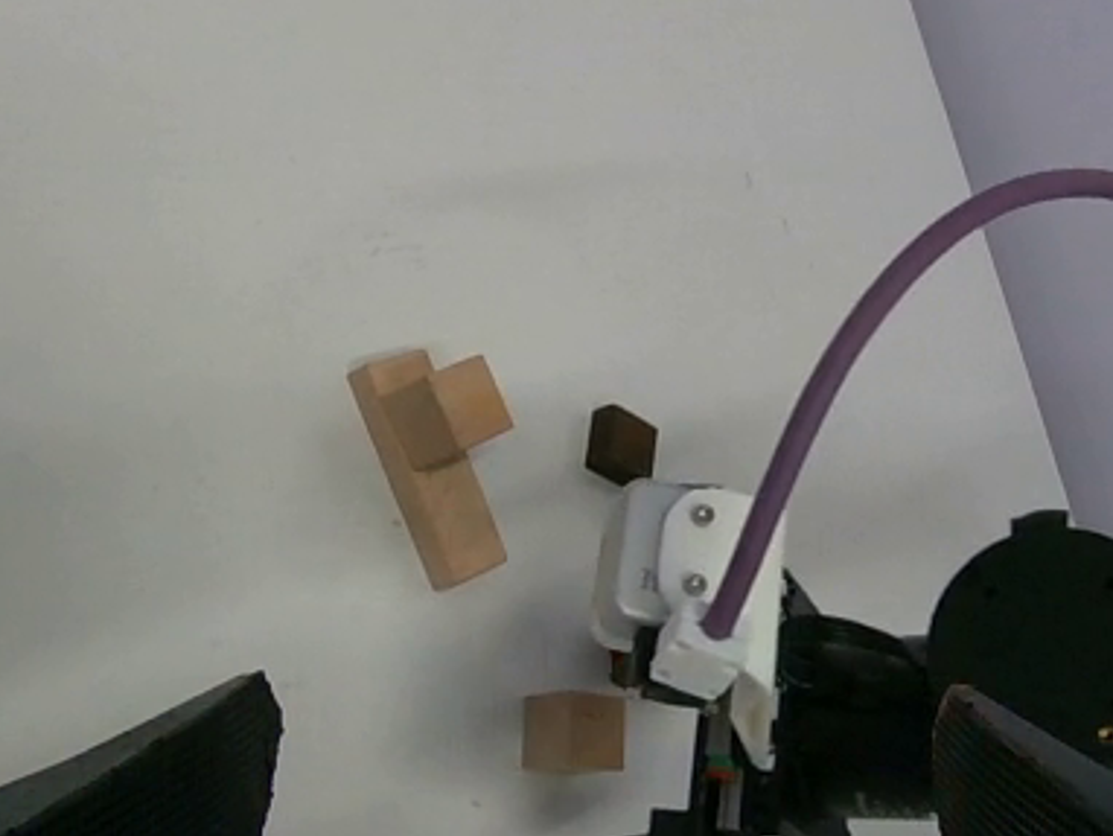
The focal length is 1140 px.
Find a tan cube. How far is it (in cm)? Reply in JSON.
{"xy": [566, 732], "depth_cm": 44.6}
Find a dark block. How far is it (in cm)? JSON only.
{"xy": [616, 444], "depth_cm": 51.4}
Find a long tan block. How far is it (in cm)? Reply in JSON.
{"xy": [435, 452], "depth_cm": 41.8}
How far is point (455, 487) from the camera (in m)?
0.442
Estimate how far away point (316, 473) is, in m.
0.416
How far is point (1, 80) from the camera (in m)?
0.359
